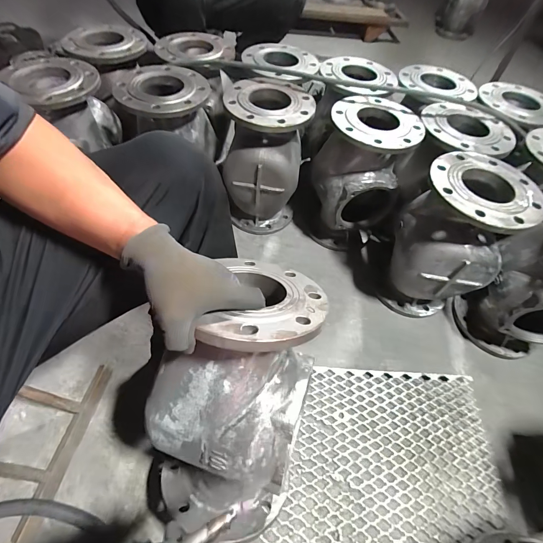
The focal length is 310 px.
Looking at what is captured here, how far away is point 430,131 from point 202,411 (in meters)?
0.725

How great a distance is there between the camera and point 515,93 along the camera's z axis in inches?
32.64

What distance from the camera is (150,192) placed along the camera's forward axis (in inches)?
13.97

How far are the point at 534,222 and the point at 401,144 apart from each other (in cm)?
28.0

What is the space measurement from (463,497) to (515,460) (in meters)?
0.146

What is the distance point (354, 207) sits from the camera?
0.803m

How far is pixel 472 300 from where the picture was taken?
857 mm

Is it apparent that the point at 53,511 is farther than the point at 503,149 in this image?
No

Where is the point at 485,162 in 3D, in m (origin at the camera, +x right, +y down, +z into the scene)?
(0.448, -0.231, 0.642)

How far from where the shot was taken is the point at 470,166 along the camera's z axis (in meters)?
0.629

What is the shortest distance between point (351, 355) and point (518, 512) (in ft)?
1.315

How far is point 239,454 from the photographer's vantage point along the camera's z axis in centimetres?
39.8

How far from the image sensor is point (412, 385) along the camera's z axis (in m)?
0.731

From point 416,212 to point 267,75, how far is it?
1.626ft

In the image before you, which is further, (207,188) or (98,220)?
(207,188)

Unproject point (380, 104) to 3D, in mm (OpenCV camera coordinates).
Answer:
(266, -410, 737)

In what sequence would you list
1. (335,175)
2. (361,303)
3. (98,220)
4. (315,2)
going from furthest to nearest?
(315,2), (361,303), (335,175), (98,220)

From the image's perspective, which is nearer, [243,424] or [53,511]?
[243,424]

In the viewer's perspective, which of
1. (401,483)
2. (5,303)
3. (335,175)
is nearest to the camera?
(5,303)

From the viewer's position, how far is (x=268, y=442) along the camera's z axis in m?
0.396

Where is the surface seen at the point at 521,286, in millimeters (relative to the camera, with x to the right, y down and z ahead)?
(522, 29, 656)

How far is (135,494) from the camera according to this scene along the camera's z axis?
0.590m

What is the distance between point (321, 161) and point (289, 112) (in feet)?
0.541
